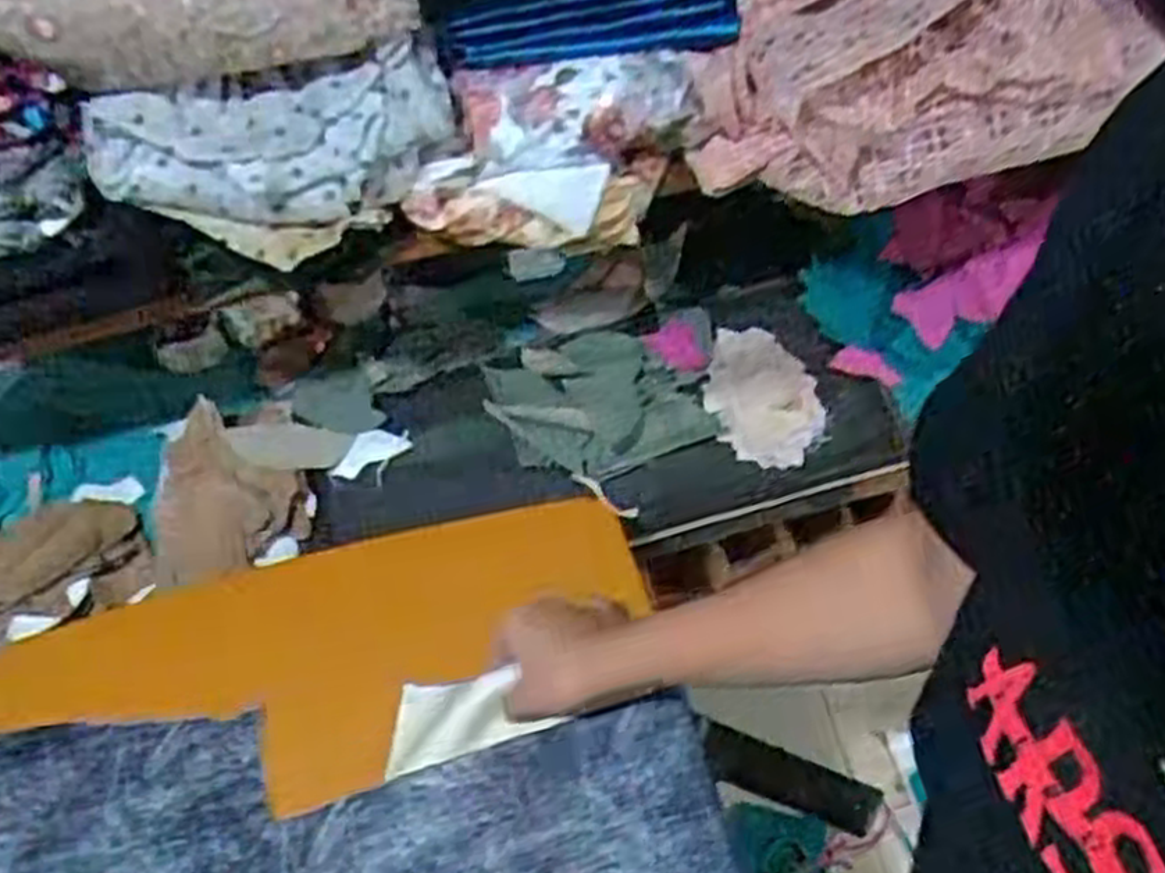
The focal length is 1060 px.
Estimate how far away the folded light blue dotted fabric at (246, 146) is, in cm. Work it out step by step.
Endpoints: (94, 187), (457, 123)
True size ≈ 22.7 cm
Size in the image = √((457 - 94)² + (187 - 123)²) = 369 px
Distance from the camera = focal length · true size / size in the image = 1060 · 22.7 / 369 = 65.2 cm
